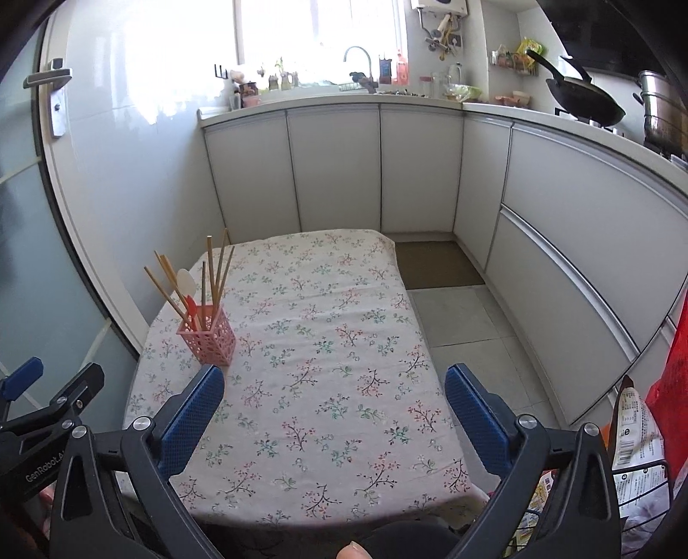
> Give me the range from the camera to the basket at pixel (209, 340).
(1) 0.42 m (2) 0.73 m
1
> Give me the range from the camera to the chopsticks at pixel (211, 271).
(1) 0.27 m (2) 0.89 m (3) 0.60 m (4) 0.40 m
4
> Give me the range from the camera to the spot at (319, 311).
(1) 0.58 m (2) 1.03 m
1
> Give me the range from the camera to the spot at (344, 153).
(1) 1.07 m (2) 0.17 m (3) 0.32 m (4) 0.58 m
1
